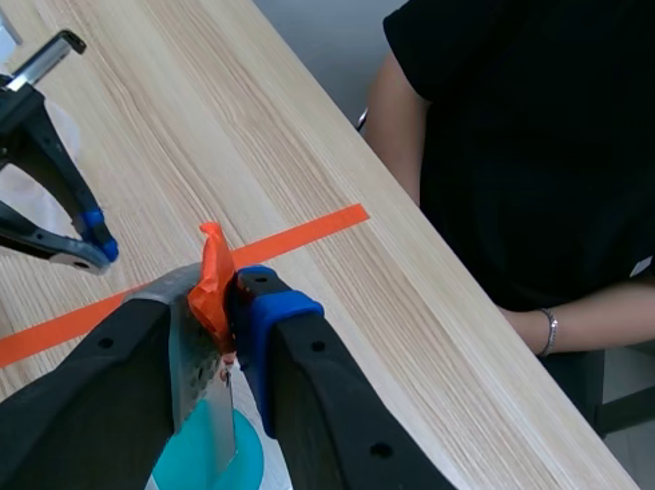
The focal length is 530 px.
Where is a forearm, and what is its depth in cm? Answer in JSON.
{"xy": [396, 108], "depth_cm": 69.8}
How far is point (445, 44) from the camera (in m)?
0.635
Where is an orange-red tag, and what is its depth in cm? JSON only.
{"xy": [206, 299], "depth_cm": 11.1}
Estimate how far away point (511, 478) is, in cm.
42.9
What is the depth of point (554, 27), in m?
0.557
